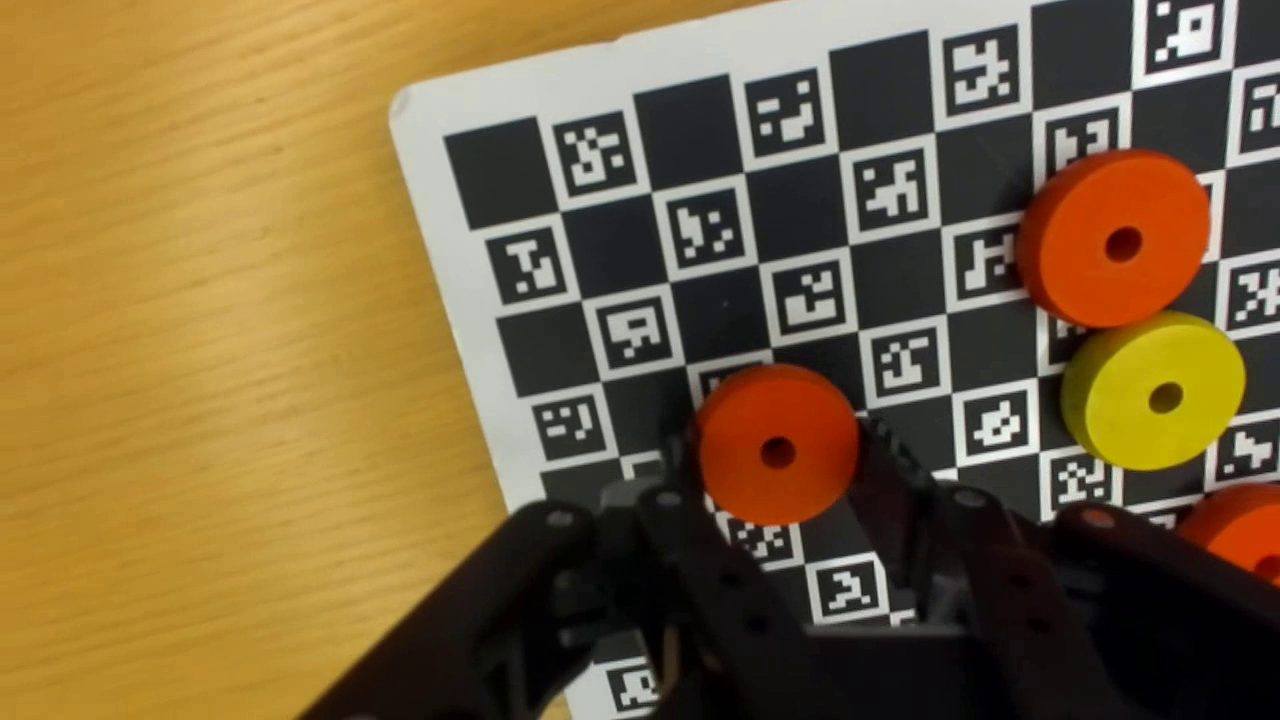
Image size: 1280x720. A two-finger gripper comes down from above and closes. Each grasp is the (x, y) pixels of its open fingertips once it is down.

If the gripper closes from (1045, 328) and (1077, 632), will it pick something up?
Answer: No

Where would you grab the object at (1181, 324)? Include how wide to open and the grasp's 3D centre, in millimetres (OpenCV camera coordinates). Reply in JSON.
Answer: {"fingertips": [[1131, 105], [1149, 475]], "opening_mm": 88, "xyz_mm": [111, -13, 163]}

